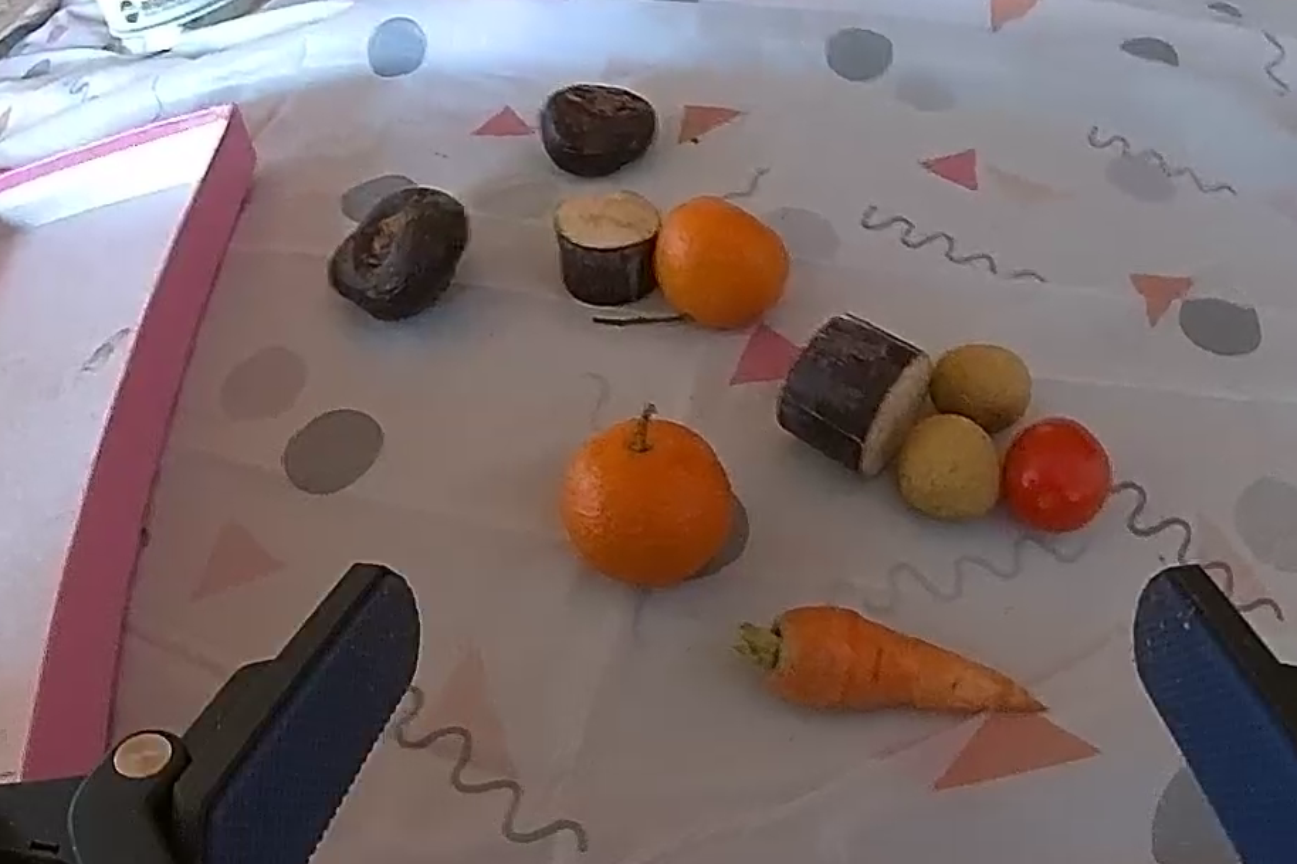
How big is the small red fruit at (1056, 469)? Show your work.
Physical size ≈ 2.9 cm
Edge pixels: (1056, 417), (1056, 534)
Size in pixels = 534 − 417 = 117 px
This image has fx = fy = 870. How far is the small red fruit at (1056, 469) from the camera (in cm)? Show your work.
Distance = focal length × physical size / size in pixels = 870 × 2.9 / 117 = 21.6 cm
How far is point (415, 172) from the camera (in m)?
0.32
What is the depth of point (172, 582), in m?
0.18
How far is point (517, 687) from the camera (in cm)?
17.5
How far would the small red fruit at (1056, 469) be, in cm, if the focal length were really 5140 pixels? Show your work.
Distance = focal length × physical size / size in pixels = 5140 × 2.9 / 117 = 127.4 cm
